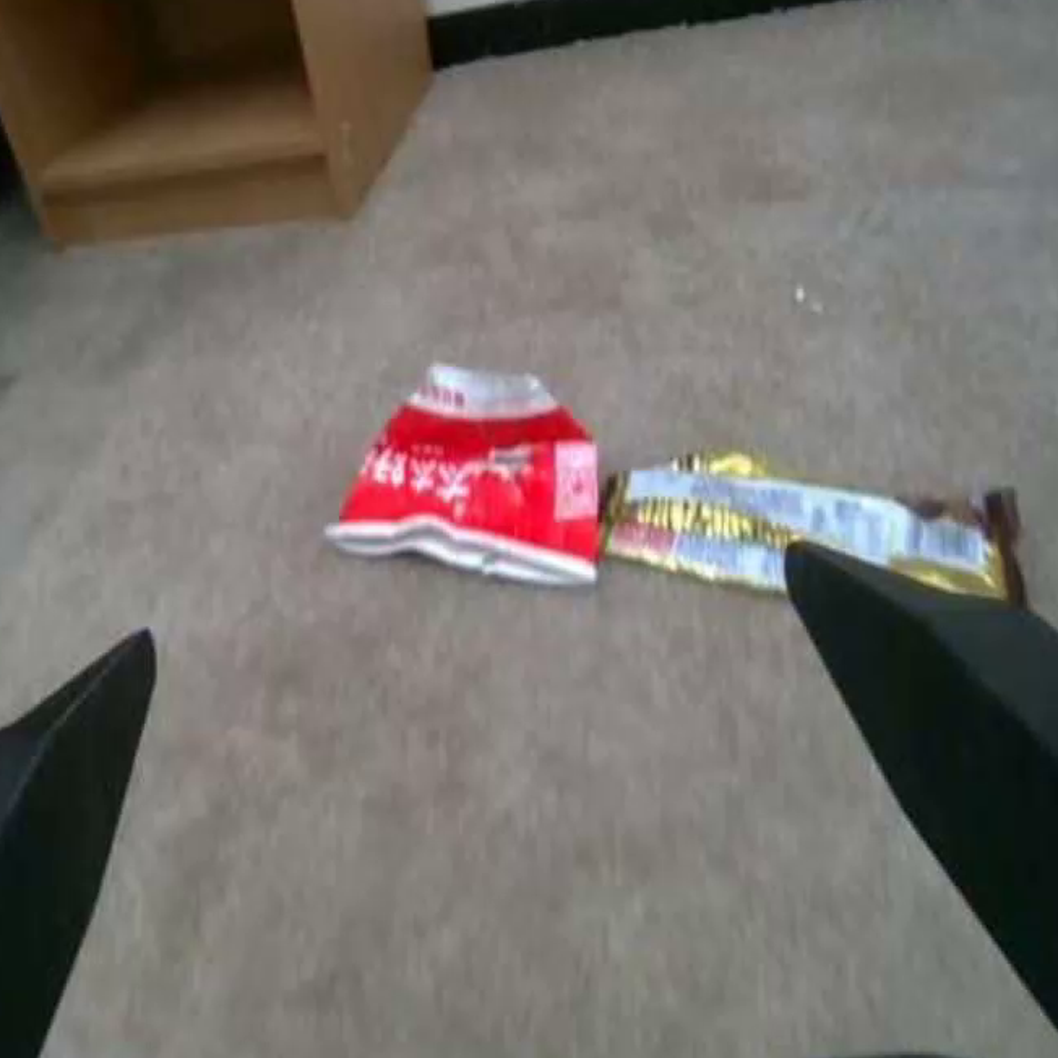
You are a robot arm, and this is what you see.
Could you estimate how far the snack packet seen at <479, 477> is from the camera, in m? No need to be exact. That's 0.47 m.
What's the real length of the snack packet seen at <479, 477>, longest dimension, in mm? My estimate is 145 mm.
